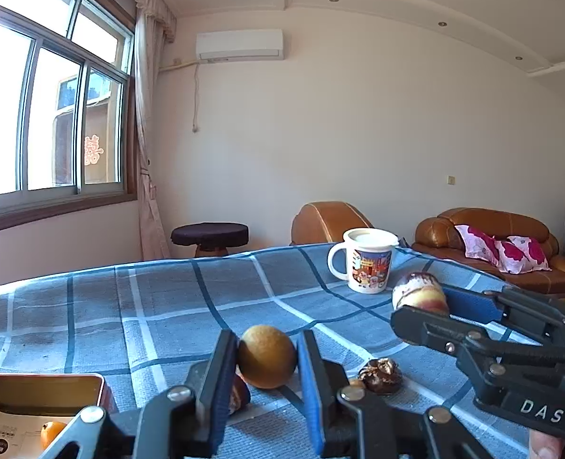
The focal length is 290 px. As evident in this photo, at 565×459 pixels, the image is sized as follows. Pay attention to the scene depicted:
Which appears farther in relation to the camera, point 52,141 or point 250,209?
point 250,209

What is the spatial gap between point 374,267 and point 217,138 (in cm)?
230.9

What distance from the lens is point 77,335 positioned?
28.6 centimetres

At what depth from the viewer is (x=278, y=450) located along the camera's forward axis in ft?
0.548

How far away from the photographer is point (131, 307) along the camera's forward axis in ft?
1.181

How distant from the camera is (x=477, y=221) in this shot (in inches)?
93.58

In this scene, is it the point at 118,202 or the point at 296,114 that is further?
the point at 296,114

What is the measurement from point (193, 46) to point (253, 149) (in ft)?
4.077

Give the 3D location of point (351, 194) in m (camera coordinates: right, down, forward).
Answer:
(0.629, -0.330, 2.596)

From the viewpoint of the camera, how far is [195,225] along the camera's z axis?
7.635 ft

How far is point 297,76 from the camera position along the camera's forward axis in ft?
7.920

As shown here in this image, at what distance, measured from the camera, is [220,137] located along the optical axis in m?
2.479

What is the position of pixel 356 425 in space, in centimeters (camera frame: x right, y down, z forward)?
(2.1, 5.2, 6.4)

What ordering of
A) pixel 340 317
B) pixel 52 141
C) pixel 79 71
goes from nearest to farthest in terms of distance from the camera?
pixel 340 317 → pixel 52 141 → pixel 79 71

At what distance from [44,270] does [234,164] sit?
1.790 m

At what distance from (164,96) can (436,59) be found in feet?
9.197

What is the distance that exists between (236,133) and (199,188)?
0.596m

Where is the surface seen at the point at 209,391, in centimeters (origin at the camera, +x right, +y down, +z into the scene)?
(-2.1, 4.8, 7.5)

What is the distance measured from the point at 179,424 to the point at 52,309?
15.02 inches

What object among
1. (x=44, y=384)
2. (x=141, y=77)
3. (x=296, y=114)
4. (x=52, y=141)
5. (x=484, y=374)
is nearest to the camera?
(x=484, y=374)

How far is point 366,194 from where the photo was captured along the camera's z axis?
2.599 metres

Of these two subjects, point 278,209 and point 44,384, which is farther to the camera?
point 278,209

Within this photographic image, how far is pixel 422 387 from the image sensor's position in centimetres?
22.7
